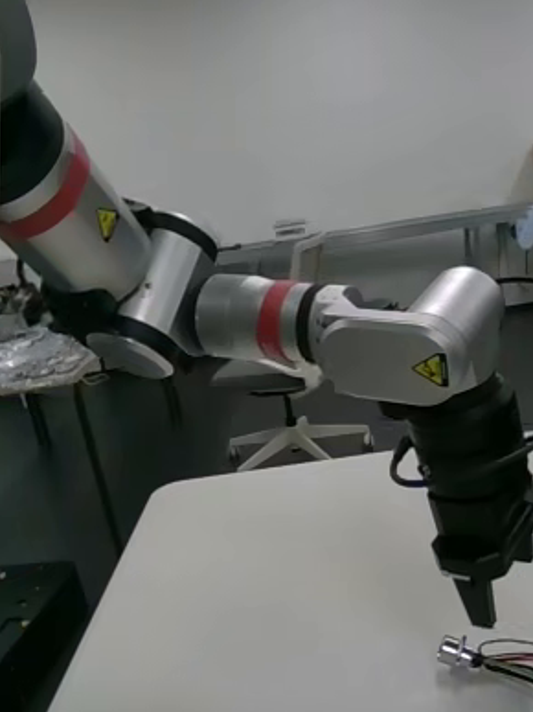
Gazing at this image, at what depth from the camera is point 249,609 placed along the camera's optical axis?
83.9 cm

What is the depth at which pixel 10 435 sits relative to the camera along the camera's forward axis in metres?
4.40

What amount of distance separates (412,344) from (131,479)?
294.7cm

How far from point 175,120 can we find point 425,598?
15.280 ft

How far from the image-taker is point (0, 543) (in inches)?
114.55

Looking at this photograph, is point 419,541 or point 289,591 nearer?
point 289,591

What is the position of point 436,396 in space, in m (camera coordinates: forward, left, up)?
(0.496, -0.118, -0.028)

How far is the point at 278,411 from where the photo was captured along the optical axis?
12.794 ft

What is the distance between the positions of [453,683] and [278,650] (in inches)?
7.66

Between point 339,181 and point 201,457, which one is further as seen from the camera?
point 339,181

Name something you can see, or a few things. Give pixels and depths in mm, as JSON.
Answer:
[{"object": "harness", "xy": [502, 666], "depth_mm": 642}]

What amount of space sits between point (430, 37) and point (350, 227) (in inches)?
50.38

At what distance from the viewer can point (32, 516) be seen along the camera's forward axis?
313.0cm

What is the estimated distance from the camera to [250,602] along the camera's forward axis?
857mm

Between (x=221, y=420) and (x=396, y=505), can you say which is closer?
(x=396, y=505)

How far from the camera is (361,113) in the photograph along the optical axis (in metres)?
4.94

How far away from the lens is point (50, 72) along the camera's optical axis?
5005 millimetres

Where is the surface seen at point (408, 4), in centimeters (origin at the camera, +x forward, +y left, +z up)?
(481.4, -91.3, 221.8)
